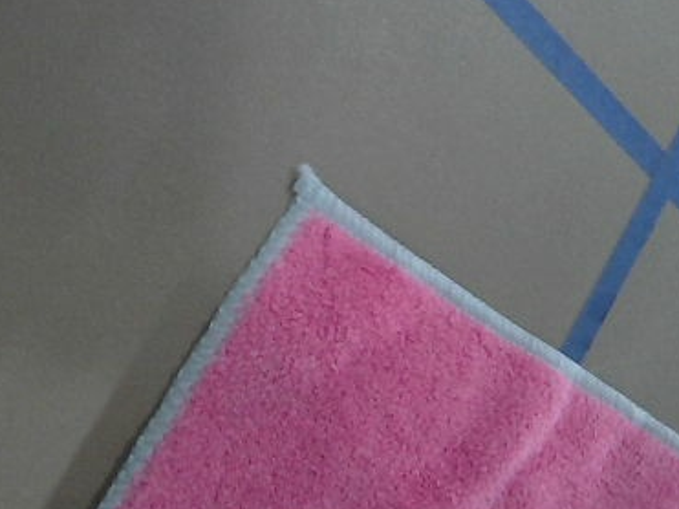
(1) How much farther off is the surface at x=676, y=262 than the surface at x=66, y=361, in centimeters?
Solution: Around 9.2 centimeters, I think.
(2) Work out how far the surface at x=160, y=154 is from the camera's viewpoint. Answer in centimeters.
Solution: About 19.5 centimeters.
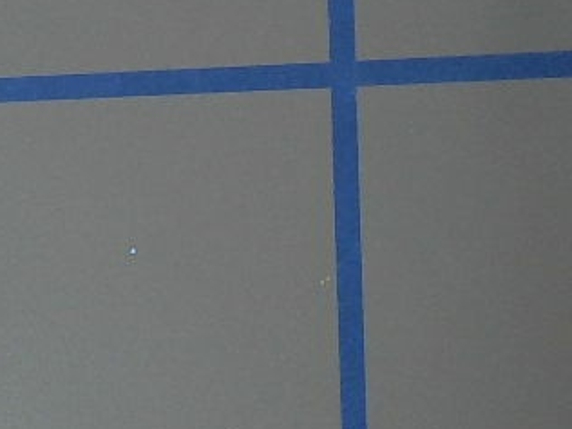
(3) Work out how far the surface at x=426, y=62 is from the camera's viewpoint. Answer in centimeters.
Solution: About 33.5 centimeters.
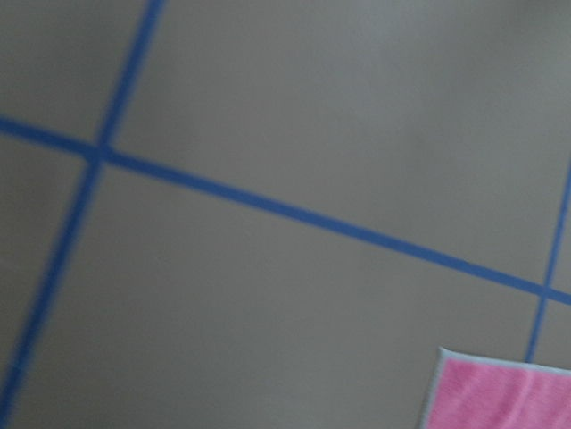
(4) Work out how far the surface at x=210, y=160 is from the camera's viewpoint. Answer in centimeters.
Solution: About 27.2 centimeters.
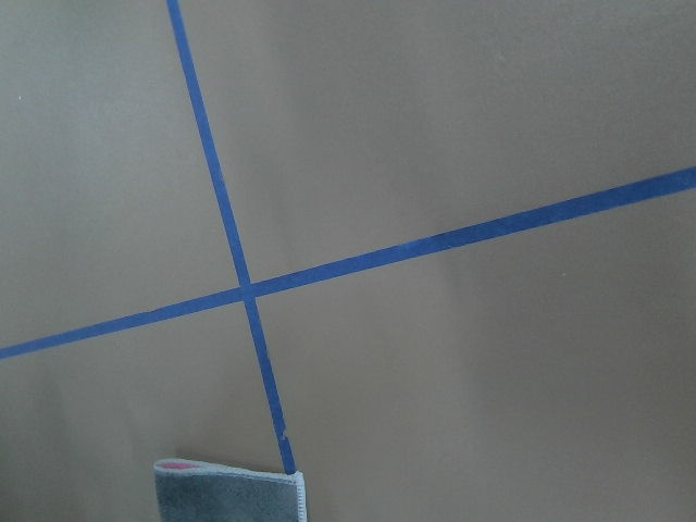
(5) Work out how far the surface at x=552, y=363 is from the camera's viewpoint. Answer in centimeters.
Solution: About 27.8 centimeters.
